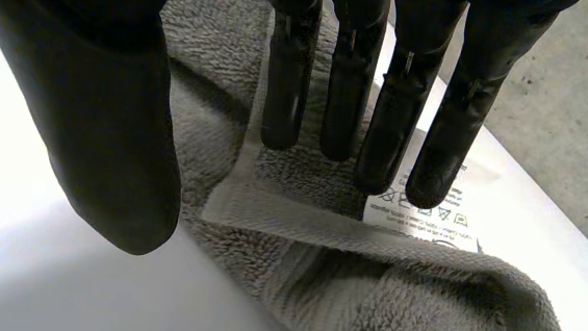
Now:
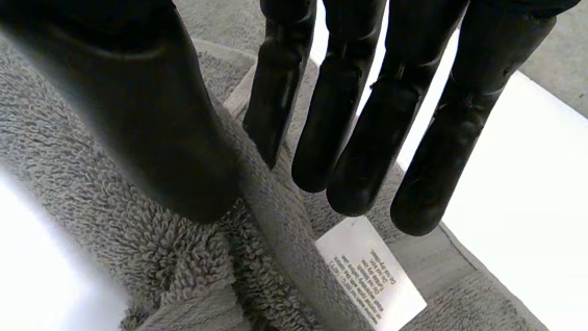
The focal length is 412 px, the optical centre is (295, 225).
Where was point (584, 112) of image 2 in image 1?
[587, 234]
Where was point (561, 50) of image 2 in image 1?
[576, 168]
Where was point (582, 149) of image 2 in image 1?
out of view
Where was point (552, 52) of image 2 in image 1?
[566, 168]
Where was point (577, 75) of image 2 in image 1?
[587, 196]
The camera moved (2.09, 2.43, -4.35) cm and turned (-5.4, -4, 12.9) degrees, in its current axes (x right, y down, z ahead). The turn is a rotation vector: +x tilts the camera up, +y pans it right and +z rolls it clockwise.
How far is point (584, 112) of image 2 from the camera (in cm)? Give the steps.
Match in image 1: (587, 234)
Lens distortion: small
Corrected for the turn = (587, 234) rotated by (5.4, 4, -12.9) degrees = (625, 122)
Shift in x = 625 − 584 = 41 px
Pixels from centre = 625 − 295 = 330 px
Depth = (focal length × move right − pixels from centre × move ahead) / shift = (412 × 2.09 − 330 × (-4.35)) / 41 = (861.08 − (-1435.5)) / 41 = 2296.58 / 41 = 56.0 cm
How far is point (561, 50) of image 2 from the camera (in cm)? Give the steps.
Match in image 1: (576, 168)
Lens distortion: small
Corrected for the turn = (576, 168) rotated by (5.4, 4, -12.9) degrees = (602, 54)
Shift in x = 602 − 561 = 41 px
Pixels from centre = 602 − 295 = 307 px
Depth = (focal length × move right − pixels from centre × move ahead) / shift = (412 × 2.09 − 307 × (-4.35)) / 41 = (861.08 − (-1335.45)) / 41 = 2196.53 / 41 = 53.6 cm
